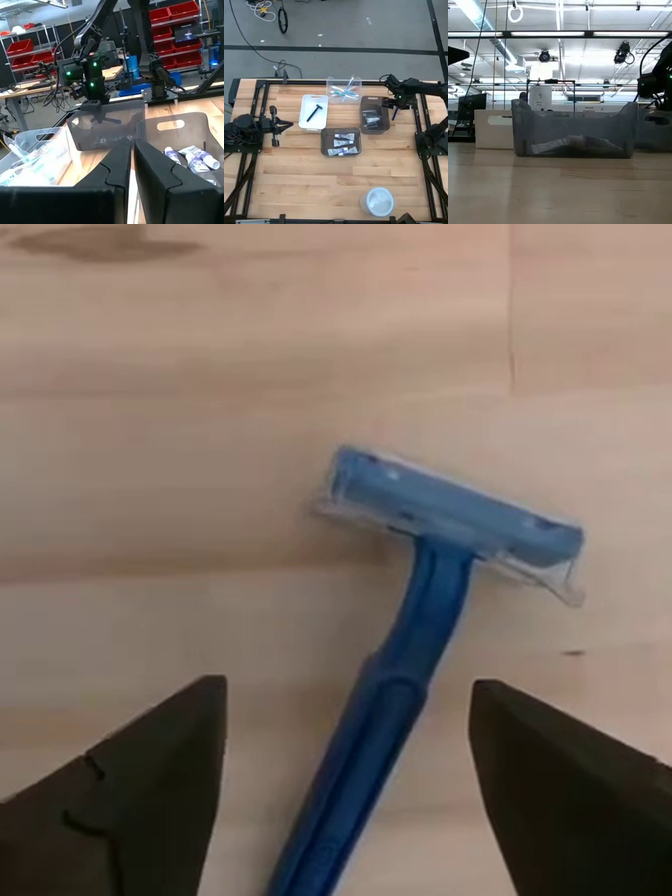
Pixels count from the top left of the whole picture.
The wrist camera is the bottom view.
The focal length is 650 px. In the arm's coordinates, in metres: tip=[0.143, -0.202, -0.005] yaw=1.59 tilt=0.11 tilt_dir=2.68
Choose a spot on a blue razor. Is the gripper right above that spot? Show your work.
Blue razor: at (417, 659)
Going straight down, the gripper lands at: (362, 700)
Error right in the image ≈ 0.008 m
Error up in the image ≈ 0.009 m
Image right, in the arm's axes = (cos(yaw), sin(yaw)) = (cos(1.59), sin(1.59)) = (-0.019, 1.000)
Image up, in the arm's axes = (-sin(yaw), cos(yaw)) = (-1.000, -0.019)
Move = error right × image right + error up × image up = 0.008 × (-0.019, 1.000) + 0.009 × (-1.000, -0.019) = (-0.009, 0.008) m
Target = tip + move = (0.143, -0.202) + (-0.009, 0.008) = (0.134, -0.194) m
Length of the move = √((-0.009)² + 0.008²) = 0.012 m
Lined up (within 0.02 m)? 0.012 < 0.02, so yes
